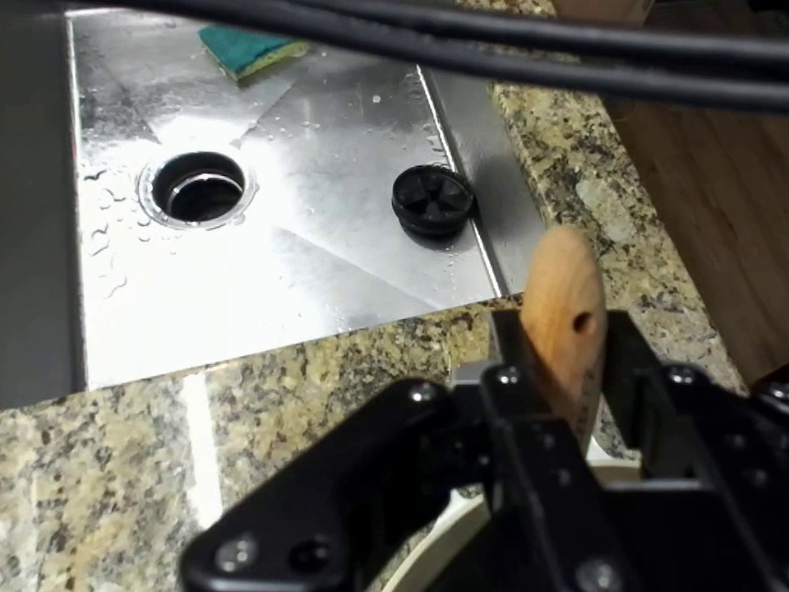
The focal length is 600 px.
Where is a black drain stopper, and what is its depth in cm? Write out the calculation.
Pixel: (431, 200)
Endpoints: (393, 191), (470, 210)
Size in the image = sqrt((470 - 393)^2 + (210 - 191)^2) = 79 px
Real size ≈ 8.2 cm
Depth = focal length * real size / size in the image = 600 * 8.2 / 79 = 62.3 cm
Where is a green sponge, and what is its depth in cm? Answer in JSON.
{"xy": [245, 50], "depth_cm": 67.7}
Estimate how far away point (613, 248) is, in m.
0.46
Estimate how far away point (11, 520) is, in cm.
33.1
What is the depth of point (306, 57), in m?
0.71
